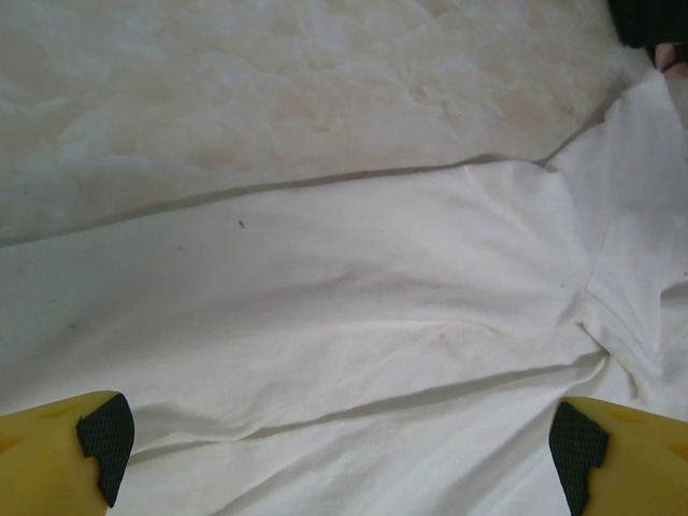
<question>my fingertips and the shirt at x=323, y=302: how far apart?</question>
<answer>About 134 mm.</answer>
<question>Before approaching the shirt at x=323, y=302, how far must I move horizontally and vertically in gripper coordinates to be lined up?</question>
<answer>Left by 9 mm, then down by 47 mm.</answer>
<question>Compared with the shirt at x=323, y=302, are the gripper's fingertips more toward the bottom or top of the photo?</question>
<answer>Bottom.</answer>
